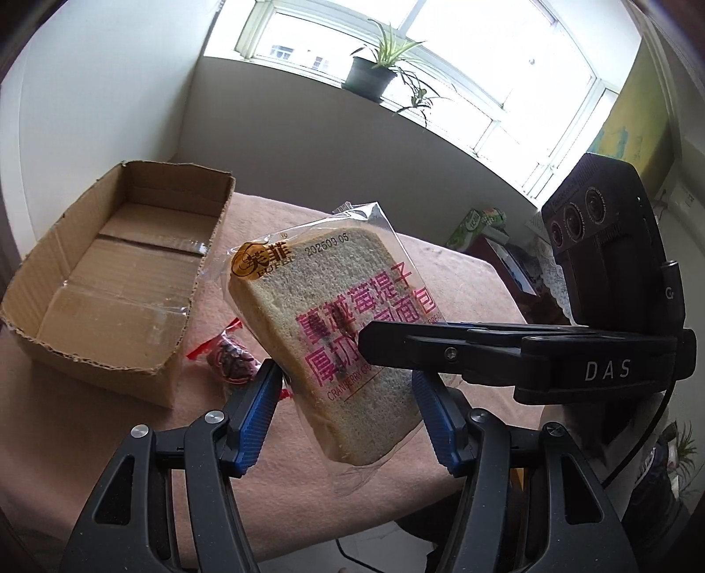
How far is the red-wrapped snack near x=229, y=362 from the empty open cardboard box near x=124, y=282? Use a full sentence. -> The segment joining the red-wrapped snack near x=229, y=362 and the empty open cardboard box near x=124, y=282 has a length of 0.144 meters.
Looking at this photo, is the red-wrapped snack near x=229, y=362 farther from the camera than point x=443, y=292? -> No
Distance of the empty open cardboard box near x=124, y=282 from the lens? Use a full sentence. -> The empty open cardboard box near x=124, y=282 has a depth from the camera of 0.194 meters.
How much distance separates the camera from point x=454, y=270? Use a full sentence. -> Measured from the camera, point x=454, y=270 is 0.501 meters away.
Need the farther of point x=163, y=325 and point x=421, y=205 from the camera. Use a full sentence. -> Comparing point x=163, y=325 with point x=421, y=205, the object at greater depth is point x=421, y=205.
